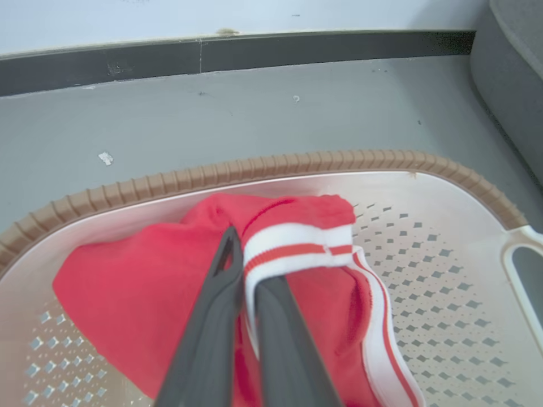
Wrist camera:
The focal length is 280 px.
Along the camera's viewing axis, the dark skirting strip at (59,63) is 11.7 in out.
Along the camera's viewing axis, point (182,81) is 14.5 in out.
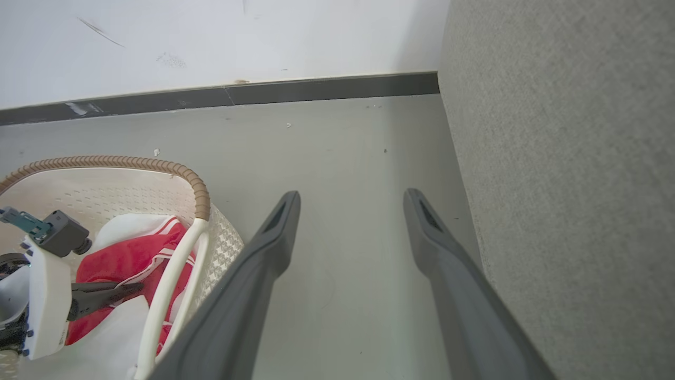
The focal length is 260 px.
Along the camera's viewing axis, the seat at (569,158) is 4.8 in out.
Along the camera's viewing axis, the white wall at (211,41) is 16.3 in out.
